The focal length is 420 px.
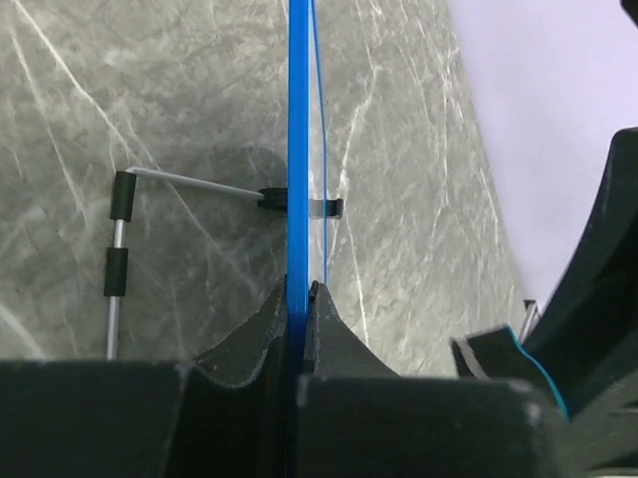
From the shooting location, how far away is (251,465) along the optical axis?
0.063 metres

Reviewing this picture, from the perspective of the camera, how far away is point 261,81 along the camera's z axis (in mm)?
317

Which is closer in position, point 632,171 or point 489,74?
point 632,171

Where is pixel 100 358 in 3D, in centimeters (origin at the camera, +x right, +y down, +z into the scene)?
(-11.4, 6.2, 21.9)

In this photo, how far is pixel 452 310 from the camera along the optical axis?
0.539 meters

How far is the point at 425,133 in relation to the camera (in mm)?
513

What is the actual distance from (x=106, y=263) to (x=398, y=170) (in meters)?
0.321

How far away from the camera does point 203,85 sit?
278 millimetres

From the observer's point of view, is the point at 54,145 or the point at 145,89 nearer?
the point at 54,145

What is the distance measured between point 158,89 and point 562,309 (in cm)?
24.0

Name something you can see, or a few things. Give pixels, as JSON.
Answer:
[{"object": "thin wire stand", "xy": [115, 262]}]

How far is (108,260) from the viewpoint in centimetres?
22.5

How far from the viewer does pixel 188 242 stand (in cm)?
26.3

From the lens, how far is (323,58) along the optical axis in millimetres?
375

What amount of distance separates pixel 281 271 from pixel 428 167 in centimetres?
27.6

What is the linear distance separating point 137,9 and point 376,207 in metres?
0.262

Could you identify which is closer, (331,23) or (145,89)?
(145,89)

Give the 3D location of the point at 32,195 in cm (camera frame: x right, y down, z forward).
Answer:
(-13.7, -2.1, 20.2)
